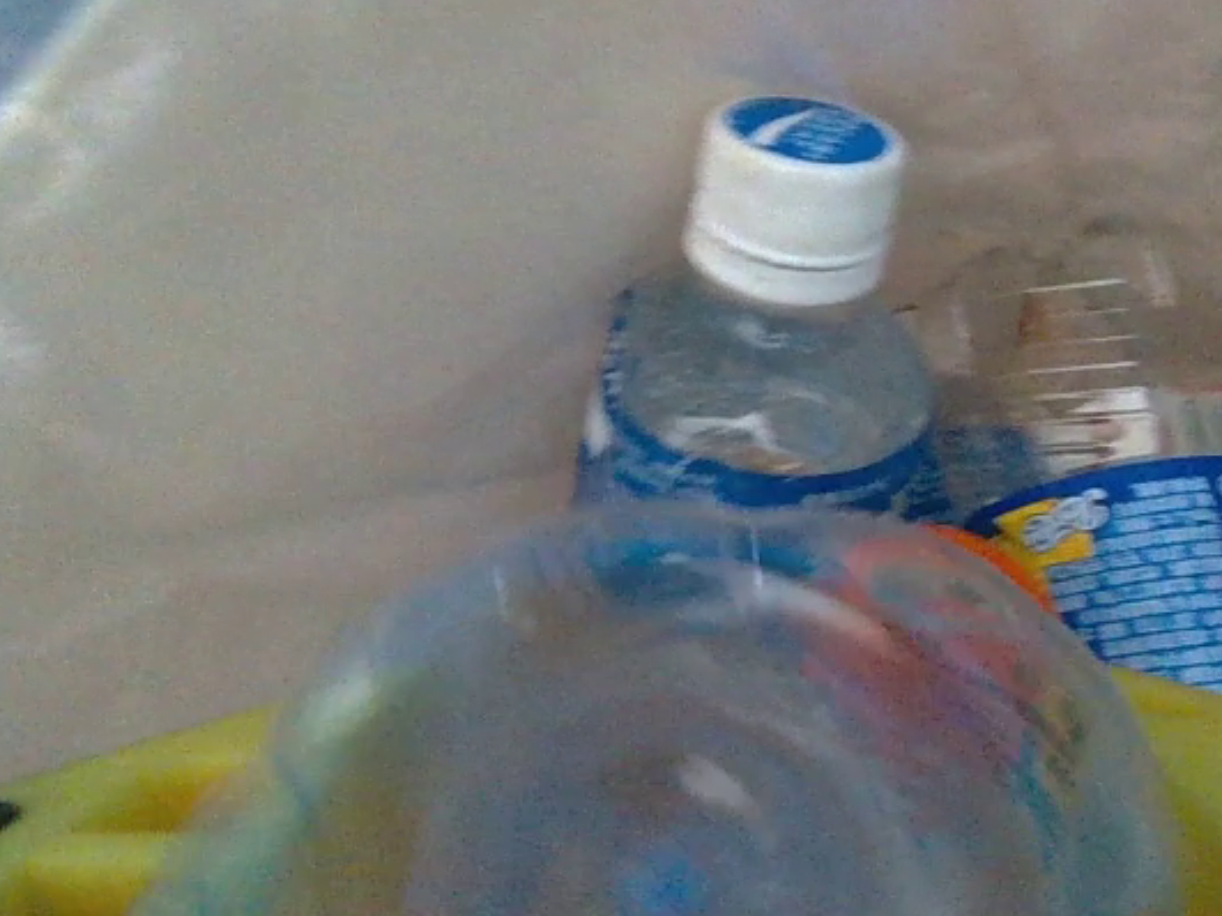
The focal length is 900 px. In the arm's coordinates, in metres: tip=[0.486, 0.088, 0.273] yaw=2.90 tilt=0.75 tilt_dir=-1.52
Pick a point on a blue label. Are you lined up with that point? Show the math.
Blue label: pixel (783, 489)
Spot straight below the gripper: (741, 707)
Gap right in the picture: about -0.003 m
Gap up in the picture: about 0.027 m
Picture right, in the arm's axes = (cos(yaw), sin(yaw)) = (cos(2.90), sin(2.90)) = (-0.971, 0.239)
Picture up, in the arm's axes = (-sin(yaw), cos(yaw)) = (-0.239, -0.971)
Move = gap right * picture right + gap up * picture up = -0.003 * (-0.971, 0.239) + 0.027 * (-0.239, -0.971) = (-0.004, -0.027) m
New position = tip + move = (0.486, 0.088) + (-0.004, -0.027) = (0.482, 0.061) m
Length of the move = sqrt((-0.004)^2 + (-0.027)^2) = 0.027 m
Lined up (within 0.02 m)? 0.027 >= 0.02, so no
